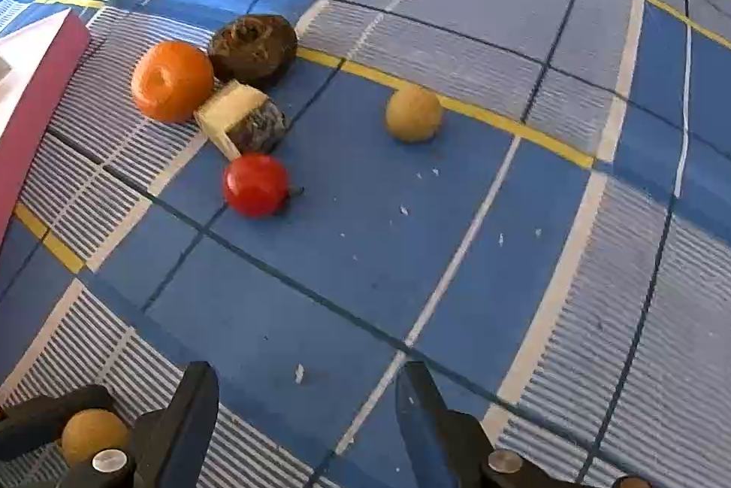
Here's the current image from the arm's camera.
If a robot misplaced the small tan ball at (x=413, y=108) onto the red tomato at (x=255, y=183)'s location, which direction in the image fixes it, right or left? right
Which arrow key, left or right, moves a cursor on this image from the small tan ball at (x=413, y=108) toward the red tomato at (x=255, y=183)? left
